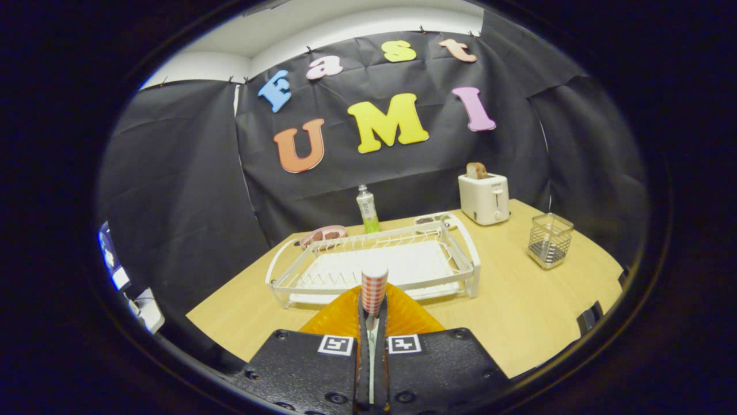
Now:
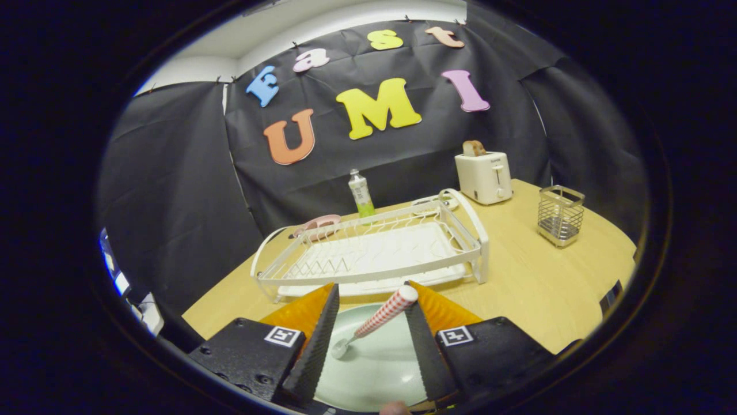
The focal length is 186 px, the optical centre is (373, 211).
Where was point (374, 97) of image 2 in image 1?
[384, 111]
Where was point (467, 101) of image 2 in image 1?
[474, 120]
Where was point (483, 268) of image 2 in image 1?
[474, 285]
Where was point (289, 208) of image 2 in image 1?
[295, 215]
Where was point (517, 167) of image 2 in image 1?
[517, 187]
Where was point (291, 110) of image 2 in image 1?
[302, 119]
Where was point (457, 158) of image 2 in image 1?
[460, 178]
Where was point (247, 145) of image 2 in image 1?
[256, 150]
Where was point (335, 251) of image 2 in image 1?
[343, 263]
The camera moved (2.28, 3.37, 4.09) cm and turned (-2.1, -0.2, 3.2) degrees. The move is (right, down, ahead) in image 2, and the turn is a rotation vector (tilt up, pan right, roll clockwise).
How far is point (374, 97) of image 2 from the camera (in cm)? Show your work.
Same point in image 1: (384, 111)
Lens distortion: too large to triangulate
Estimated depth ≈ 69.8 cm
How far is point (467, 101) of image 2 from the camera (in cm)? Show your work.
Same point in image 1: (474, 120)
Lens distortion: too large to triangulate
Estimated depth ≈ 62.6 cm
